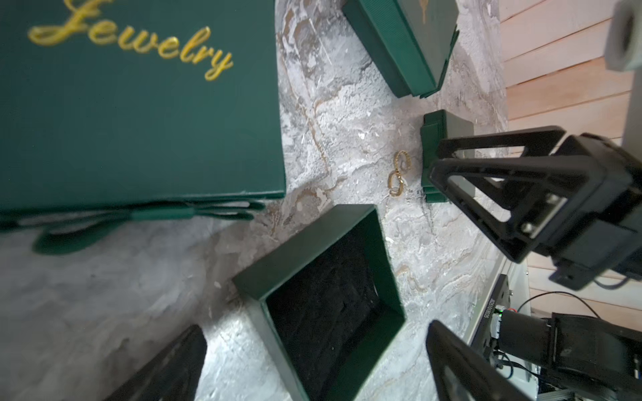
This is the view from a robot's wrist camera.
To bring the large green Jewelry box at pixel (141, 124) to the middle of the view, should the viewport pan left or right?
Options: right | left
left
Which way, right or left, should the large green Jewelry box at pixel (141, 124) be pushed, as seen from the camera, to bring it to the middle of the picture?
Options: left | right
right
